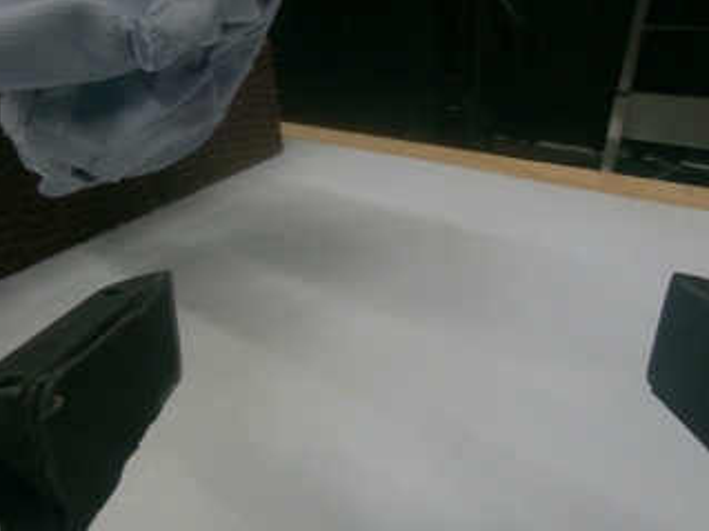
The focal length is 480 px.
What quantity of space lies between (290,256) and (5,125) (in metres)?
0.188

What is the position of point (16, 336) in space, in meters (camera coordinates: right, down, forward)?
(-0.212, 0.045, 0.306)

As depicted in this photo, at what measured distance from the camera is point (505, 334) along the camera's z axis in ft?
0.892

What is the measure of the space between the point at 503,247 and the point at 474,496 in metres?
0.198

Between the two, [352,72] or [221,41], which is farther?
[352,72]

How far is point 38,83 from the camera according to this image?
0.666 ft

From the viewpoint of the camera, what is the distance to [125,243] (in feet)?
1.311

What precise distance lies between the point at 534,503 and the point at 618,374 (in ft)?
0.294

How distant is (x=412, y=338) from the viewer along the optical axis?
27.5 cm

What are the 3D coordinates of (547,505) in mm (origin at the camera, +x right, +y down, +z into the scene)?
(76, 94, 187)

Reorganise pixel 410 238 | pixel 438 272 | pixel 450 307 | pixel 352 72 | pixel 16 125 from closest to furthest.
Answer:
1. pixel 16 125
2. pixel 450 307
3. pixel 438 272
4. pixel 410 238
5. pixel 352 72

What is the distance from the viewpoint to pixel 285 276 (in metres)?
0.340

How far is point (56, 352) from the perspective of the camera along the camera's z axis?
2.52 inches

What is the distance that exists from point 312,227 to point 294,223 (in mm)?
18

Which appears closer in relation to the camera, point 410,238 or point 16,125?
point 16,125

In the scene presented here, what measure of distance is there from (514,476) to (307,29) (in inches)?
74.97

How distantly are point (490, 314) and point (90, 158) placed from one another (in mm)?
228

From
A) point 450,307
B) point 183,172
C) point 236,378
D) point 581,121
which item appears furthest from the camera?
point 581,121

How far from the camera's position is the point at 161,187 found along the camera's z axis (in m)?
0.445

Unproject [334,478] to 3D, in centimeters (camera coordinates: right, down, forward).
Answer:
(-0.8, 9.1, 20.5)

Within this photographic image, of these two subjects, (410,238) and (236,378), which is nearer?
(236,378)

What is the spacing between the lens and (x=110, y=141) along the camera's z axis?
0.227m

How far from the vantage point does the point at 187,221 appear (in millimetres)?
426
